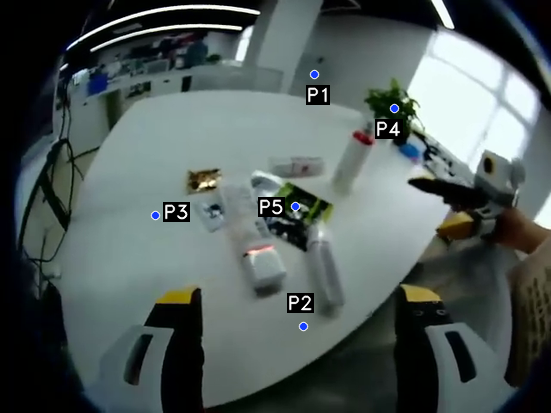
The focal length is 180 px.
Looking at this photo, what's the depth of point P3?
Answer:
211 millimetres.
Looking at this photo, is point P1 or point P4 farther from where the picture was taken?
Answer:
Point P1.
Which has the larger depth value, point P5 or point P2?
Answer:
Point P5.
